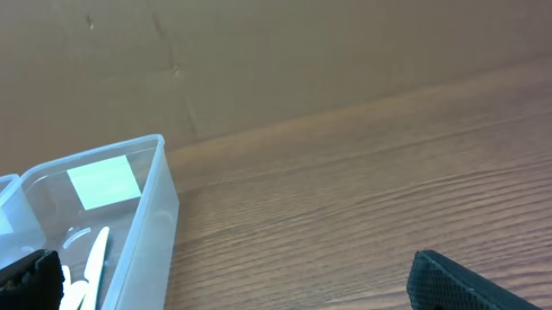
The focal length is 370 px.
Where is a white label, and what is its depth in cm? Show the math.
Position in the image: (104, 179)
Edge pixels: (75, 190), (133, 175)
Apparent size = √((133 − 75)² + (190 − 175)²) = 60 px
True size ≈ 8.0 cm
Depth = focal length × true size / apparent size = 370 × 8.0 / 60 = 49.3 cm
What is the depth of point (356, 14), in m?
0.552
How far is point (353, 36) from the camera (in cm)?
56.6
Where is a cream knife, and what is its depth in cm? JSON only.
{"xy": [99, 253], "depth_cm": 42.6}
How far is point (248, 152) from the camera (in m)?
0.563
